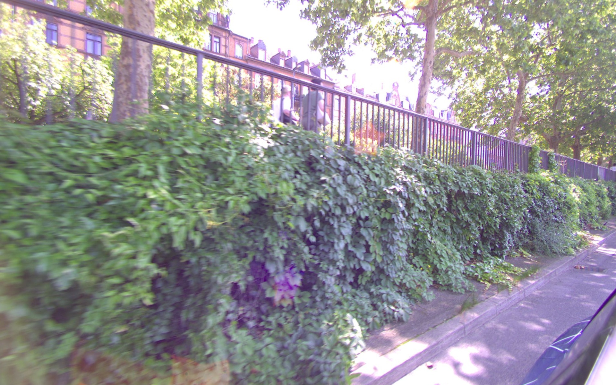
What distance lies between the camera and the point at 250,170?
8.20 ft

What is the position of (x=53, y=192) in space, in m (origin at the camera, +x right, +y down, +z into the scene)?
(-1.46, 0.02, 1.86)

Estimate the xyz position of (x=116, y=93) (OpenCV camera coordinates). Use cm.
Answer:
(-144, -71, 245)

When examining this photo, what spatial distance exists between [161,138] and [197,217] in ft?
2.15

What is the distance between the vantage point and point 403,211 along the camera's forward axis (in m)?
4.22

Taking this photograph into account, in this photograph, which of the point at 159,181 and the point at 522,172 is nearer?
the point at 159,181

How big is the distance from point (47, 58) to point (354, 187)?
266cm

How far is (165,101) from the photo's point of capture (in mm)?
2653

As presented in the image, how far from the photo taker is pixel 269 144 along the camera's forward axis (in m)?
2.95

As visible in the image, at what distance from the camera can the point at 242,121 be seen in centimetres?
305

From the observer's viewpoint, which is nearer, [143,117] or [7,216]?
[7,216]

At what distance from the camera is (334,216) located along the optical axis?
330 cm

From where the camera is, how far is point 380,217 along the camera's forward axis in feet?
12.1

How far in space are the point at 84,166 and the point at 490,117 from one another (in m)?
40.3

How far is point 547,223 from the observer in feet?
24.7

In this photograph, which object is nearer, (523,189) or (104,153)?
(104,153)

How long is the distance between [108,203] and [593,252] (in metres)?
10.3

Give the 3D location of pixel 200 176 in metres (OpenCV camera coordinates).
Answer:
(-0.77, -0.09, 2.37)

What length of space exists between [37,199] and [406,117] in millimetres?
4640

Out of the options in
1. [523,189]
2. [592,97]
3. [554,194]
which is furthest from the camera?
[592,97]

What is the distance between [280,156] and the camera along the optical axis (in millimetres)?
2958

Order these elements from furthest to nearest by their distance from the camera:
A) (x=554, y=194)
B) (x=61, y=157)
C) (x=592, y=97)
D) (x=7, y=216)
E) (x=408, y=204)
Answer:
(x=592, y=97)
(x=554, y=194)
(x=408, y=204)
(x=61, y=157)
(x=7, y=216)

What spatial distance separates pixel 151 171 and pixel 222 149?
0.61m
